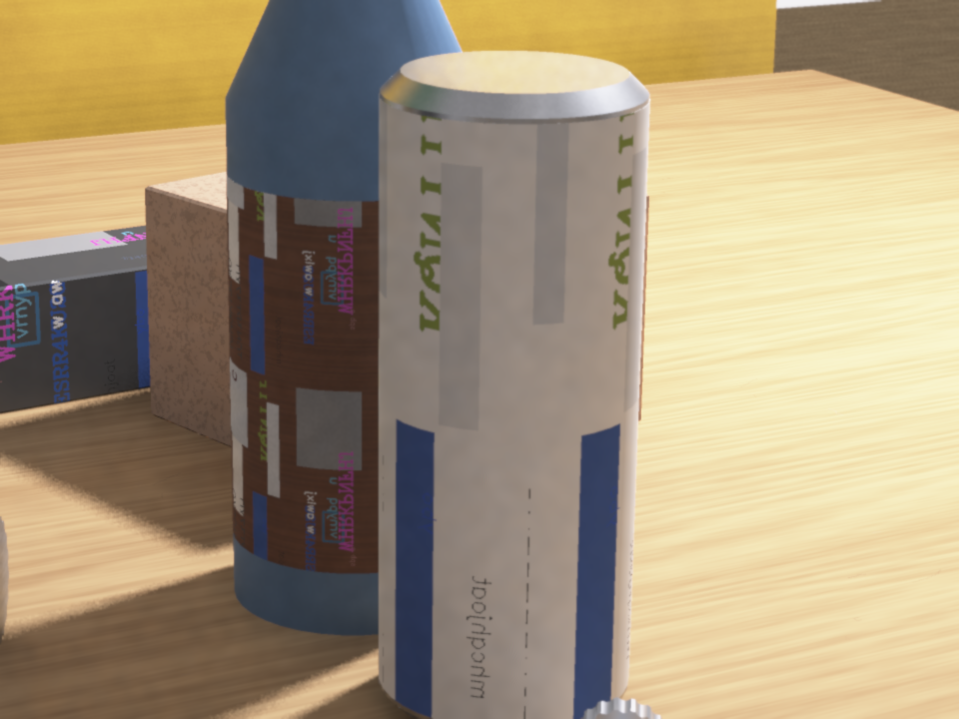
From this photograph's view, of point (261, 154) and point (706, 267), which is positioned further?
point (706, 267)

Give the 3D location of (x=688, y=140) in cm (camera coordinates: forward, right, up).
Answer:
(103.3, 9.2, 9.6)

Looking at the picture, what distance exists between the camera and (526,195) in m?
0.44

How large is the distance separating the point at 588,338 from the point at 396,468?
49 millimetres

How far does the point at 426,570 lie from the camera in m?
0.47

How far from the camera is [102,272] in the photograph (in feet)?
2.22

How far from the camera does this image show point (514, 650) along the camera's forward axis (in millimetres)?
469

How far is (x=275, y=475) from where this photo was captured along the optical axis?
0.52 metres

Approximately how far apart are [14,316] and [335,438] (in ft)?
0.60

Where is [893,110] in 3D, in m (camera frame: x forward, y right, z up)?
(1.102, 0.194, 0.117)

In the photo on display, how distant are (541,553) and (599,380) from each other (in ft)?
0.12

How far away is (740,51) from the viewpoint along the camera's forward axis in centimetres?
123.5

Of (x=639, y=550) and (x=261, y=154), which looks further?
(x=639, y=550)

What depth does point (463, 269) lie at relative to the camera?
447 mm

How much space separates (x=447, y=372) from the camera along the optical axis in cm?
45.5

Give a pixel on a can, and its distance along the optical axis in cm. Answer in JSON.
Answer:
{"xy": [508, 381], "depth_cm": 45.2}

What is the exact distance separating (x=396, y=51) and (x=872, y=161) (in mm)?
534

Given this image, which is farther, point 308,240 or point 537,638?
point 308,240
